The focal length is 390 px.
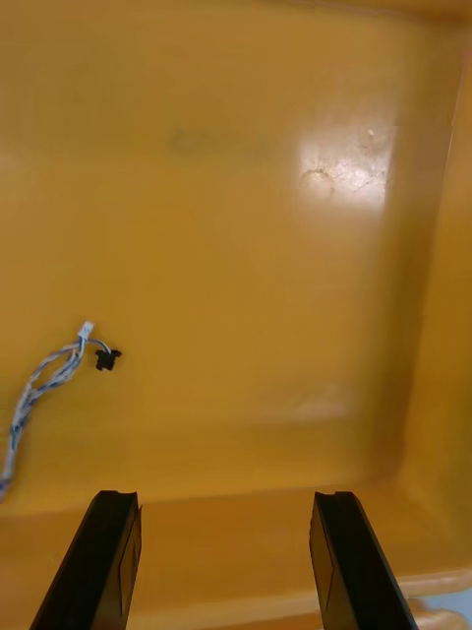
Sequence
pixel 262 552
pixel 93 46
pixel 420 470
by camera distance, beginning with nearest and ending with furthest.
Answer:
pixel 93 46
pixel 262 552
pixel 420 470

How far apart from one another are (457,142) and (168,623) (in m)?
0.281

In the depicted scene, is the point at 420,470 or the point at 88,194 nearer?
the point at 88,194

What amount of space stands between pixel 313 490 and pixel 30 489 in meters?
0.170

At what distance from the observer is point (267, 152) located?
0.194 metres

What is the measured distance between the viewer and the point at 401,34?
19.0cm

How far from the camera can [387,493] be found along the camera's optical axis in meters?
0.249

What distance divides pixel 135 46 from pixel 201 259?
3.95 inches

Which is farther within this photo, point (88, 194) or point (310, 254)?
point (310, 254)

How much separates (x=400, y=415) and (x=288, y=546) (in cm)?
10.6

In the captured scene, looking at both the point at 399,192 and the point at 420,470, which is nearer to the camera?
the point at 399,192

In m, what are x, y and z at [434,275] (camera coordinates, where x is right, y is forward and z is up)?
(0.120, 0.224, 0.023)

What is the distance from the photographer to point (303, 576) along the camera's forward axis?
0.640 ft

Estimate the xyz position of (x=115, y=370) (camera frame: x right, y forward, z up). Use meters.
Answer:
(-0.060, 0.209, -0.030)

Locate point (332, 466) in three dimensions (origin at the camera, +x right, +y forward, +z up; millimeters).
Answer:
(68, 249, -97)

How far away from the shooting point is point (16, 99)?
171mm

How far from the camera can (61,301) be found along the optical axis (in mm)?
195

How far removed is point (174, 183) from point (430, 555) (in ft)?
0.784

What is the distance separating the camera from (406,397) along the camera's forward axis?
0.245 meters

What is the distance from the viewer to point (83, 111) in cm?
17.6

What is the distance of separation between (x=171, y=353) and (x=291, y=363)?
0.228 feet

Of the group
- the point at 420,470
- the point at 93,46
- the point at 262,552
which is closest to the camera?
the point at 93,46

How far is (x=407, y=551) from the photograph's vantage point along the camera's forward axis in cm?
21.1
